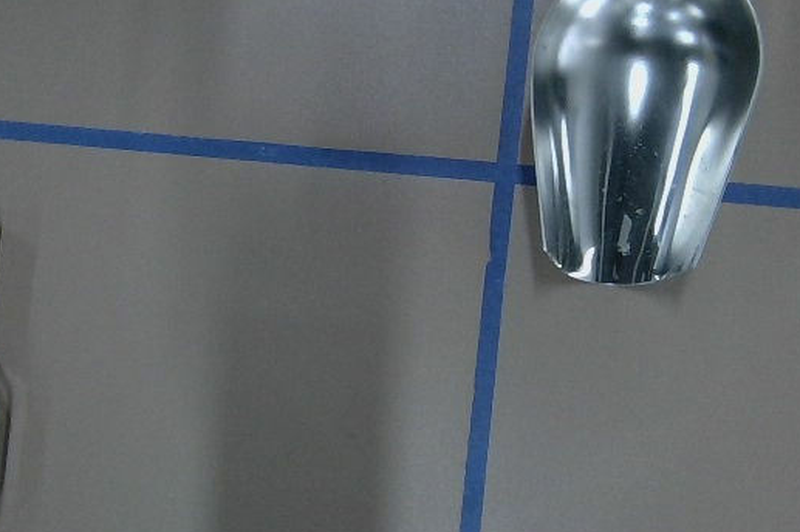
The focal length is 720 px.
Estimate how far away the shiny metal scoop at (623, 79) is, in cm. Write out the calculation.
Actual size ≈ 9.6 cm
Edges: (531, 79), (757, 79)
Size in pixels = 757 − 531 = 226 px
Depth = focal length × actual size ÷ size in pixels = 720 × 9.6 ÷ 226 = 30.6 cm
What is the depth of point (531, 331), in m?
0.352
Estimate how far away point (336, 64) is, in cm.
36.6
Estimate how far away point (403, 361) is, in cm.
35.8
